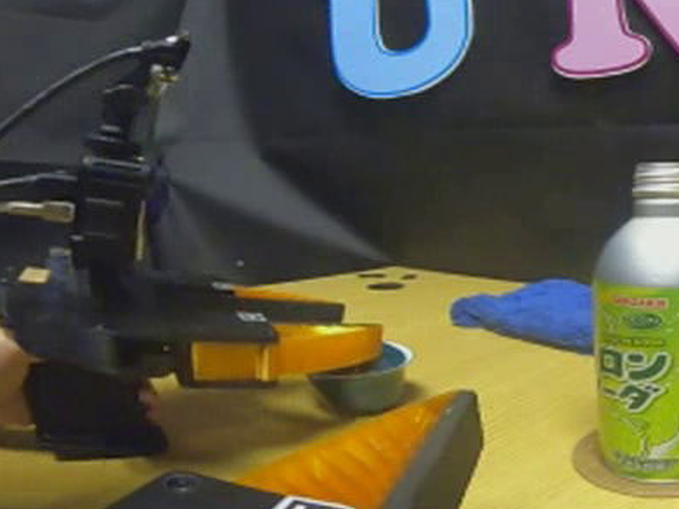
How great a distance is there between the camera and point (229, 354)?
11.07 inches

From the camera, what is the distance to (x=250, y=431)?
14.15 inches

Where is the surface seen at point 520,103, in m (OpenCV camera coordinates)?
(0.194, -0.192, 0.570)

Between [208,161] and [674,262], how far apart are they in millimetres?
771

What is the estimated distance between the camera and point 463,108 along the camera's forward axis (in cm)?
62.7

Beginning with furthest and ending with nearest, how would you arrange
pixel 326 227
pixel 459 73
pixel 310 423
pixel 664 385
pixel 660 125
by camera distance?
pixel 326 227 > pixel 459 73 > pixel 660 125 > pixel 310 423 > pixel 664 385

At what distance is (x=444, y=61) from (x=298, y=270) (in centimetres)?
40.4

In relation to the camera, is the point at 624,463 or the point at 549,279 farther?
the point at 549,279

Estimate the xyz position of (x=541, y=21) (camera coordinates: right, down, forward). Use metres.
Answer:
(0.199, -0.286, 0.519)

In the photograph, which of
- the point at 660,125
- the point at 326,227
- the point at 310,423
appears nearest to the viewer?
the point at 310,423

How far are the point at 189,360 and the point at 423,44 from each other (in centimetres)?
52.4

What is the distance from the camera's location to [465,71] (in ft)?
1.999

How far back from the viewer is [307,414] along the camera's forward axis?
0.376 metres

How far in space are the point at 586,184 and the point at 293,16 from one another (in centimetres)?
51.5

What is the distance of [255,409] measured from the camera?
15.49 inches

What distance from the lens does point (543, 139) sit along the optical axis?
0.566 m

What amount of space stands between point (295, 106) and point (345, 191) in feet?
0.539

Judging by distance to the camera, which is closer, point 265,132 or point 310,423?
point 310,423

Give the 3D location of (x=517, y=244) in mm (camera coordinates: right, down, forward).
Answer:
(214, -13, 643)

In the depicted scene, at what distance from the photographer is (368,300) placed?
67.7cm

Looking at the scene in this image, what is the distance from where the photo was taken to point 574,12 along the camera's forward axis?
48.7 centimetres

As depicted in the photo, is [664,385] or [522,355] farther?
[522,355]

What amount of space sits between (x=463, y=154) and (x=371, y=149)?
0.477 feet
